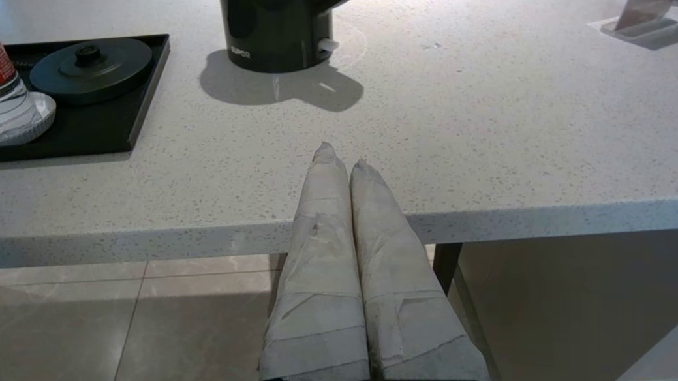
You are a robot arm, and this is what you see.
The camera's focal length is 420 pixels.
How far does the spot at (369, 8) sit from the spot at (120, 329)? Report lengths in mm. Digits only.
1010
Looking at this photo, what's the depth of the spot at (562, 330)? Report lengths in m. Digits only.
0.749
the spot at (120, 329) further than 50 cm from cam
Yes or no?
yes
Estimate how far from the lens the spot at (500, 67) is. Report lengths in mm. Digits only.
475
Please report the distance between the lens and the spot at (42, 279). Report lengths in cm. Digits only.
117.0
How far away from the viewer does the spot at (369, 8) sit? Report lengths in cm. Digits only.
58.8
